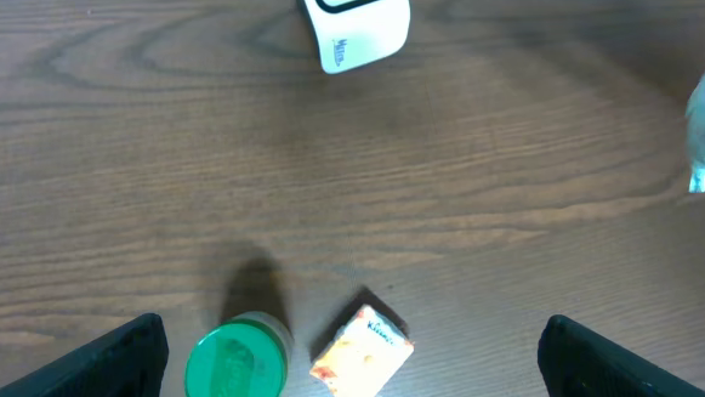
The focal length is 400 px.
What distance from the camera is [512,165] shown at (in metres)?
0.39

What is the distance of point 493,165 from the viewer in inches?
15.20

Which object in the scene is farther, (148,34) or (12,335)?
(148,34)

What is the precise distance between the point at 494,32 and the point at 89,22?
0.41 m

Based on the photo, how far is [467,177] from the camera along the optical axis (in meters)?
0.38

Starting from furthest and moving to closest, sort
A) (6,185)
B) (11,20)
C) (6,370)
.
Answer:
(11,20) → (6,185) → (6,370)

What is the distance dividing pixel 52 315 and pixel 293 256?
20.9 cm

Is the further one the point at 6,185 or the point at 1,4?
the point at 1,4

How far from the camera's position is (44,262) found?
338 mm

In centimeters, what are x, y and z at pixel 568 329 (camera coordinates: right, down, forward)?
(4.7, 2.9, 8.6)

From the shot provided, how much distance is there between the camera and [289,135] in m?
0.38

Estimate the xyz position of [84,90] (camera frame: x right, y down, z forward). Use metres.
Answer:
(-0.255, -0.102, 0.369)

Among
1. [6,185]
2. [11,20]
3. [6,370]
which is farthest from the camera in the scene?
[11,20]

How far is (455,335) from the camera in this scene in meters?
0.35

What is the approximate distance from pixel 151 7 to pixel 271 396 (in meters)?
0.38

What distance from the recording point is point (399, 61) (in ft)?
1.31

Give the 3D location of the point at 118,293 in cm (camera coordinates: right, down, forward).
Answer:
(-20.3, 8.2, 33.8)

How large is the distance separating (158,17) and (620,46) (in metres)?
0.48

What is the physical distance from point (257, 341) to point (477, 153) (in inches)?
10.39

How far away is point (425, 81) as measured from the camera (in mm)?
397

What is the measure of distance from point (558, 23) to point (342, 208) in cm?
30.9

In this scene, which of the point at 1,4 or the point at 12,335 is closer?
the point at 12,335

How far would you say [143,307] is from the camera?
1.107ft
